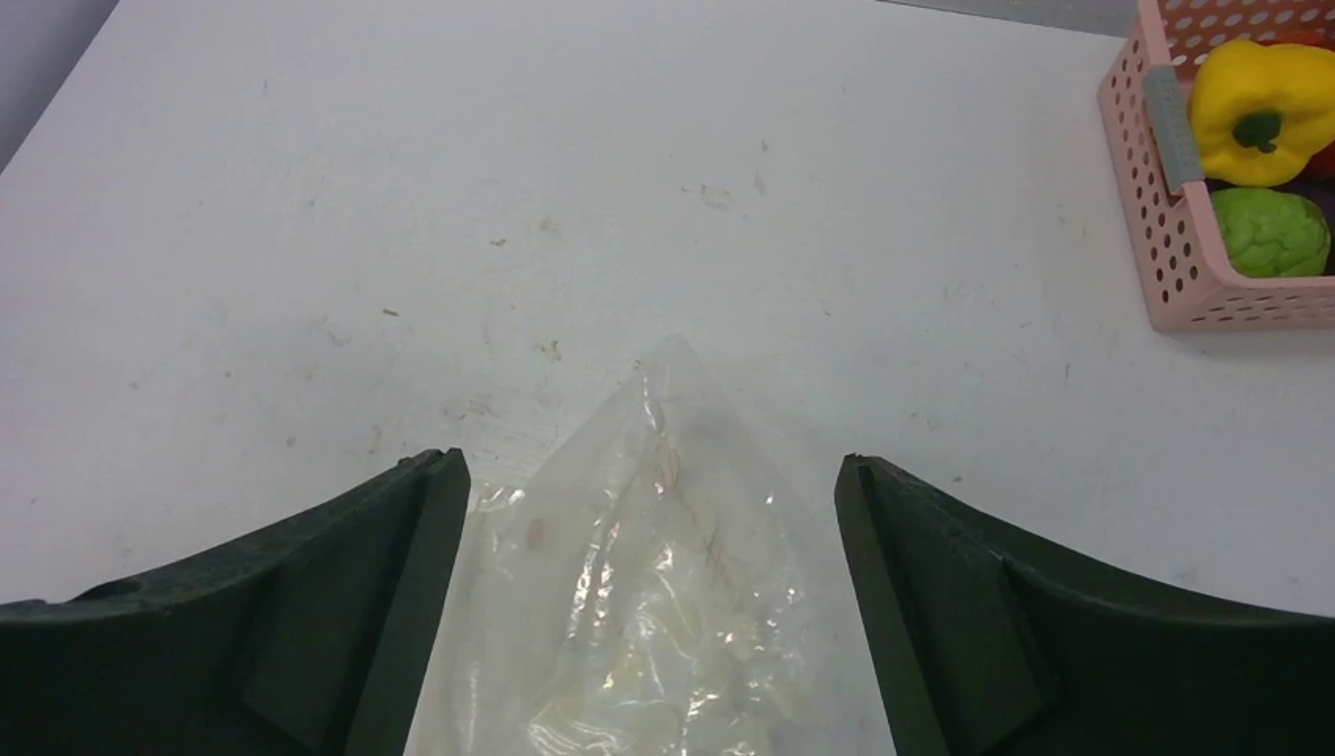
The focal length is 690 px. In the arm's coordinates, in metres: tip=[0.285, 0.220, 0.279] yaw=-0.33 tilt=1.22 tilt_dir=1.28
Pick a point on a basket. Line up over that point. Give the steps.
Basket: at (1203, 298)
Where the gripper would land: (709, 562)
Error right in the picture ≈ 0.283 m
Error up in the picture ≈ 0.135 m
Picture right, in the arm's axes = (cos(yaw), sin(yaw)) = (cos(-0.33), sin(-0.33)) = (0.946, -0.324)
Picture up, in the arm's axes = (-sin(yaw), cos(yaw)) = (0.324, 0.946)
Move = error right × picture right + error up × picture up = 0.283 × (0.946, -0.324) + 0.135 × (0.324, 0.946) = (0.311, 0.036) m
Target = tip + move = (0.285, 0.220) + (0.311, 0.036) = (0.596, 0.256) m
Length of the move = √(0.311² + 0.036²) = 0.313 m
Lined up before the move (within 0.02 m)? 0.313 ≥ 0.02, so no
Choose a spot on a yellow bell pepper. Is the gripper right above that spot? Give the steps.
Yellow bell pepper: at (1263, 95)
Where the gripper would land: (709, 562)
Error right in the picture ≈ 0.301 m
Error up in the picture ≈ 0.225 m
Picture right, in the arm's axes = (cos(yaw), sin(yaw)) = (cos(-0.33), sin(-0.33)) = (0.946, -0.324)
Picture up, in the arm's axes = (-sin(yaw), cos(yaw)) = (0.324, 0.946)
Move = error right × picture right + error up × picture up = 0.301 × (0.946, -0.324) + 0.225 × (0.324, 0.946) = (0.358, 0.115) m
Target = tip + move = (0.285, 0.220) + (0.358, 0.115) = (0.643, 0.335) m
Length of the move = √(0.358² + 0.115²) = 0.376 m
Lined up (within 0.02 m)? 0.376 ≥ 0.02, so no
